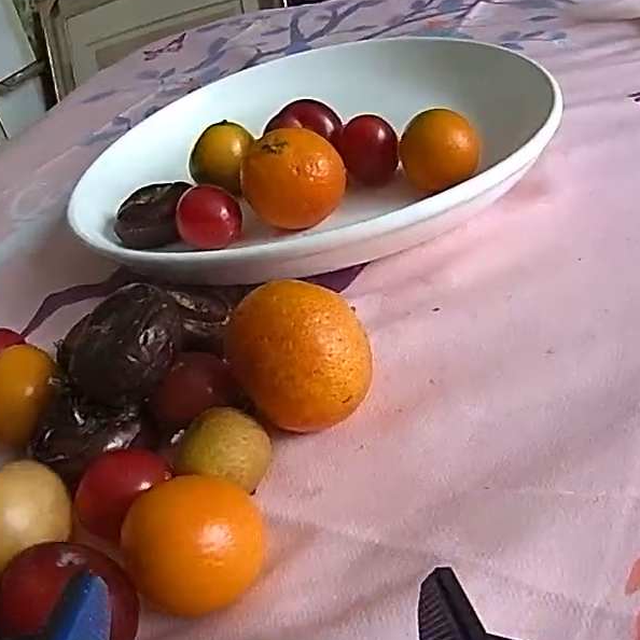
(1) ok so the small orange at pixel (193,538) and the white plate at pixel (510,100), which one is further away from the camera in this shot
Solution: The white plate is further.
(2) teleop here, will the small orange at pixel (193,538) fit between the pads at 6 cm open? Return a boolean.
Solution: true
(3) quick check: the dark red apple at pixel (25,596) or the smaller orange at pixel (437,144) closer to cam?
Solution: Pretty sure it's the dark red apple.
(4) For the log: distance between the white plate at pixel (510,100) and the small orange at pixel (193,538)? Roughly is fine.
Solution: I get 28 cm.
